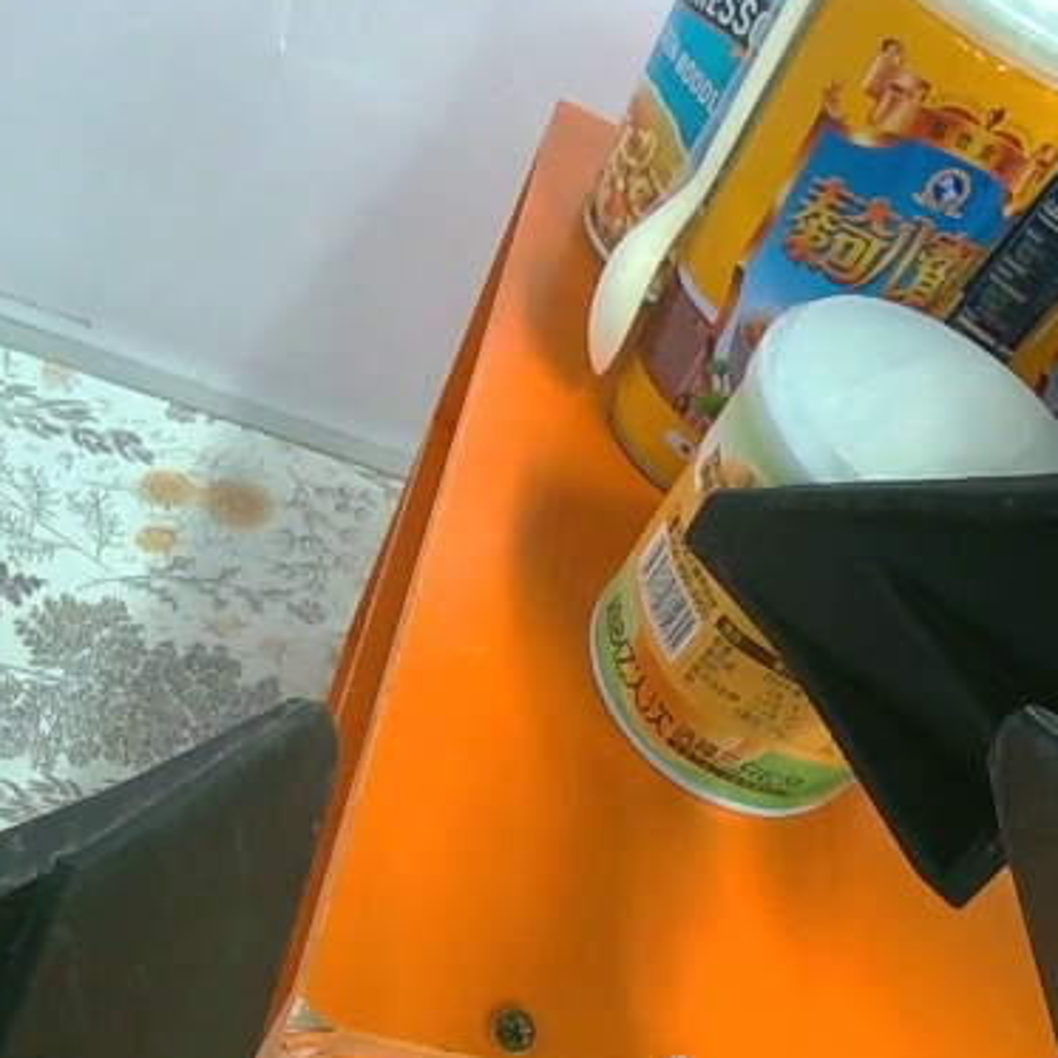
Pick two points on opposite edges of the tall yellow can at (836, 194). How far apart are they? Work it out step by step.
True size: about 5.9 cm
Opposite edges: (752, 127), (957, 292)
Size in pixels = sqrt((957 - 752)^2 + (292 - 127)^2) = 263 px
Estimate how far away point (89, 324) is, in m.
0.688
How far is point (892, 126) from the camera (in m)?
0.221
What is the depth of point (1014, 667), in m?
0.162
